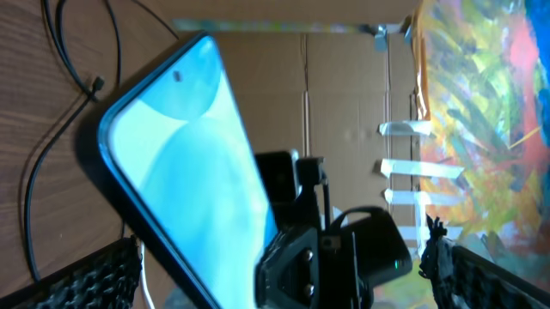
Prompt: the camera and point (467, 82) more than 0.4 m apart? Reply YES or NO.
Response: YES

Prompt: Estimate how far from the lens point (156, 152) is. A rough figure will do. Use a full sentence.
Response: Point (156, 152) sits 0.07 m from the camera.

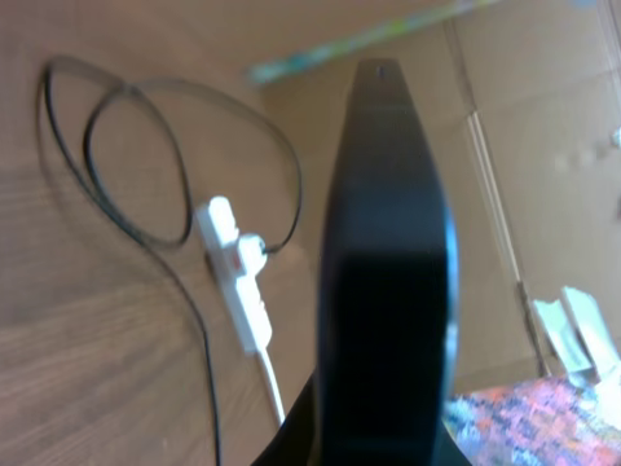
Prompt: the camera and point (599, 185) more than 1.6 m apart? Reply YES or NO.
Response: NO

Prompt: Estimate how far from the lens point (254, 106) is. A rough figure will do. Use a full sentence.
Response: Point (254, 106) sits 0.89 m from the camera.

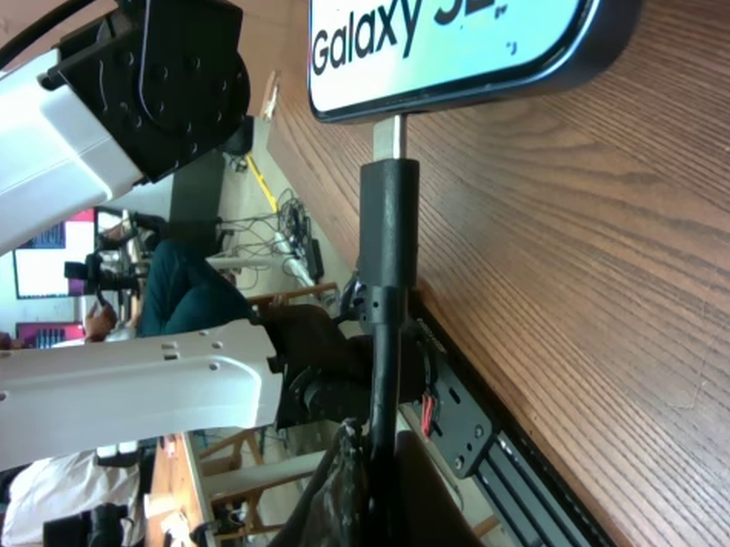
Prompt: the camera and point (191, 231) more than 9 m apart? Reply YES or NO.
Response: NO

Prompt: Estimate how far from the lens point (66, 435) is. A rough figure will do. Use a full sentence.
Response: Point (66, 435) sits 0.29 m from the camera.

